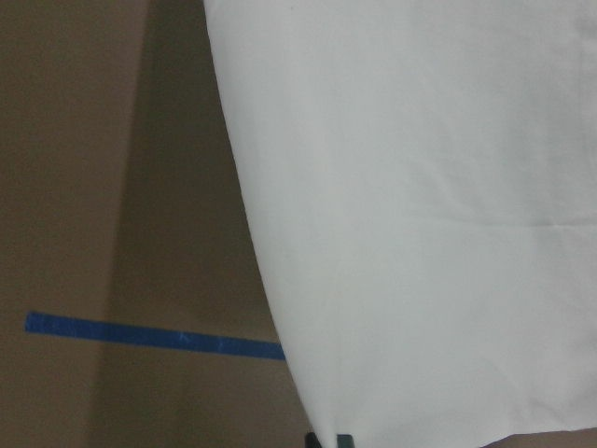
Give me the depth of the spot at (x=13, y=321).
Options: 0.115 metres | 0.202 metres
0.202 metres

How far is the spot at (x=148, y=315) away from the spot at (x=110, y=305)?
0.019 metres.

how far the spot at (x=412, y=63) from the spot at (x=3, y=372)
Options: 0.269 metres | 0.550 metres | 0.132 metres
0.269 metres

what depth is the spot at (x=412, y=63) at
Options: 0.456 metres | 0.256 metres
0.256 metres

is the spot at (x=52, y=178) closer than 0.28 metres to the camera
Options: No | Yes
Yes

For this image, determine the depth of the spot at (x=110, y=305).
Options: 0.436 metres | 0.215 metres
0.215 metres

